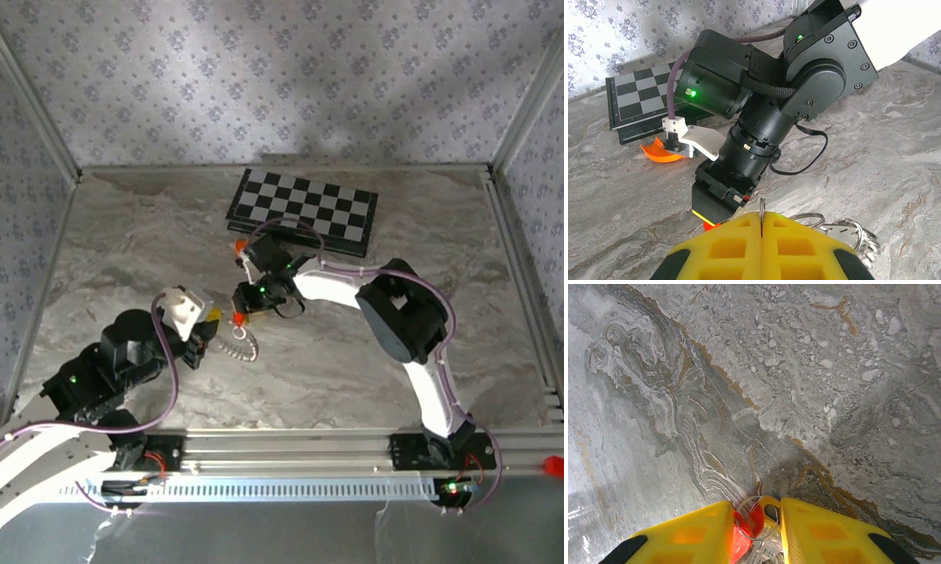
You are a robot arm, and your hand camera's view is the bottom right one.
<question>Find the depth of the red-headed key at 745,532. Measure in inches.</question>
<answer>about 4.0 in</answer>
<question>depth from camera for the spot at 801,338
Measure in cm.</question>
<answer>about 8.9 cm</answer>
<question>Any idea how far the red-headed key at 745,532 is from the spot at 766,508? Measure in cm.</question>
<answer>about 1.5 cm</answer>
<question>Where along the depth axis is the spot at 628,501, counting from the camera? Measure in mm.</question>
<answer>about 147 mm</answer>
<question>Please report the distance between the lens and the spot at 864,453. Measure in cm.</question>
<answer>about 8.1 cm</answer>
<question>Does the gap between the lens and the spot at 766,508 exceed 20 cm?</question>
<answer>no</answer>
